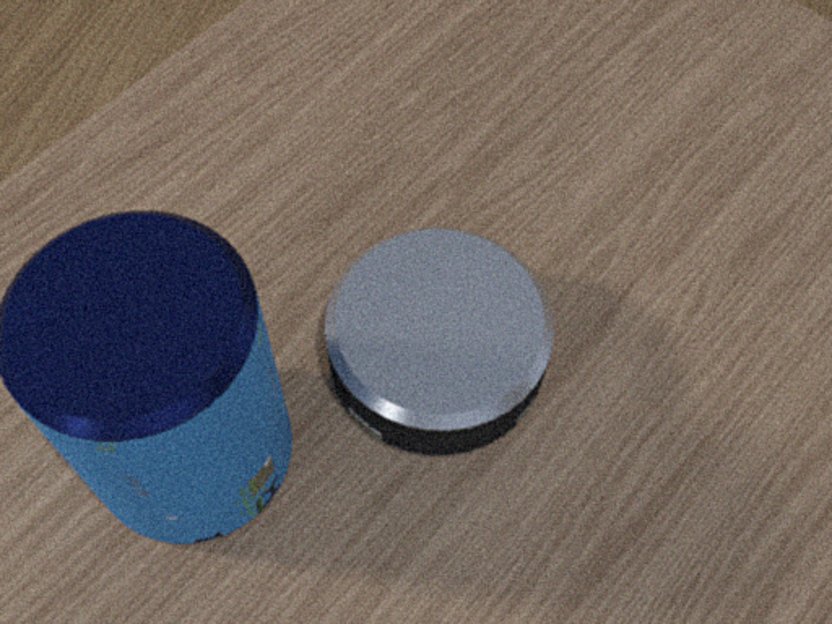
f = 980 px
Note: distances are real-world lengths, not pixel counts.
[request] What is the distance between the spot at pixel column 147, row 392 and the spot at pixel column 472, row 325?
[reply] 13.4 centimeters
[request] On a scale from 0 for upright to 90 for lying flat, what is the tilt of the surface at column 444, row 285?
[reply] 90°
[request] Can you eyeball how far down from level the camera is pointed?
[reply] 61°
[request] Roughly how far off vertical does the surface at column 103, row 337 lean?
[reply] 90°
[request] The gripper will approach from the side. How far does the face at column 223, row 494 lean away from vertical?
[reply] 0°
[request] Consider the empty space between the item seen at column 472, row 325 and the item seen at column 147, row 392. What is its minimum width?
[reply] 2.0 centimeters
